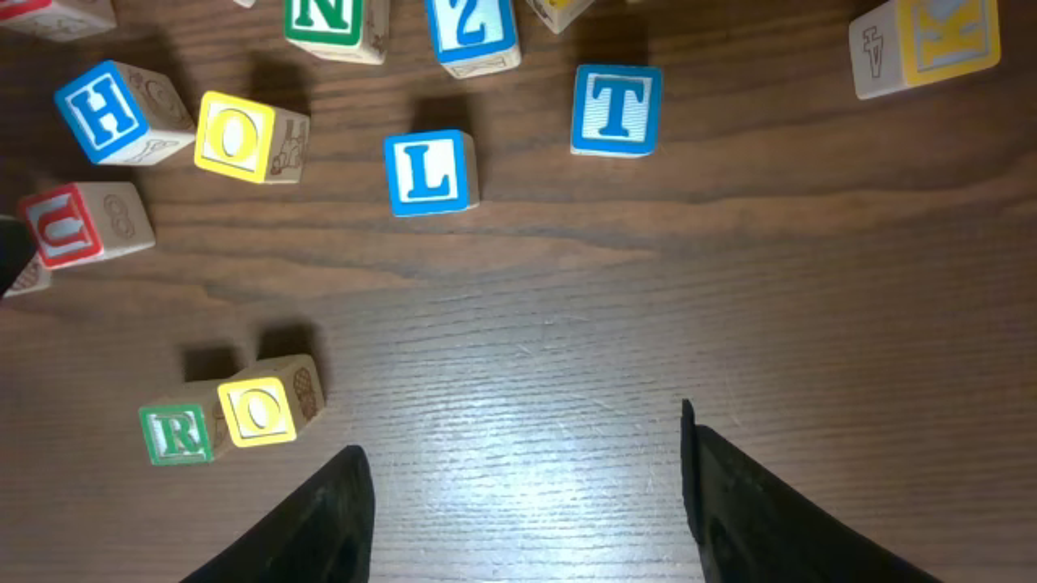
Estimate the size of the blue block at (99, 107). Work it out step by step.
Actual span ≈ 3.0 cm
Edge pixels: (81, 78), (124, 146)
Apparent span = √((124 - 81)² + (146 - 78)²) = 80 px
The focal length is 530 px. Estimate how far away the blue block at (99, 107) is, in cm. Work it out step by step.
Depth = focal length × actual span / apparent span = 530 × 3.0 / 80 = 19.9 cm
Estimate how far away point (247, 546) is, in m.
0.063
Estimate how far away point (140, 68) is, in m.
0.212
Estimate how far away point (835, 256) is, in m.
0.222
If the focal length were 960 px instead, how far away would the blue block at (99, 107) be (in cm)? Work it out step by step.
Depth = focal length × actual span / apparent span = 960 × 3.0 / 80 = 36.0 cm
